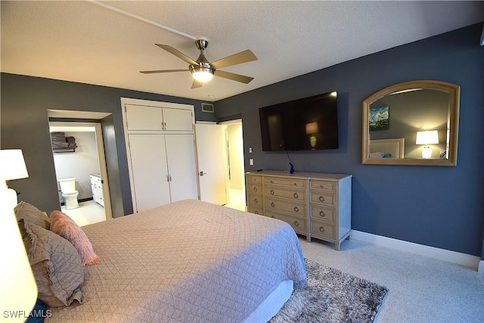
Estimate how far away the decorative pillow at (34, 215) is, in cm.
152.3
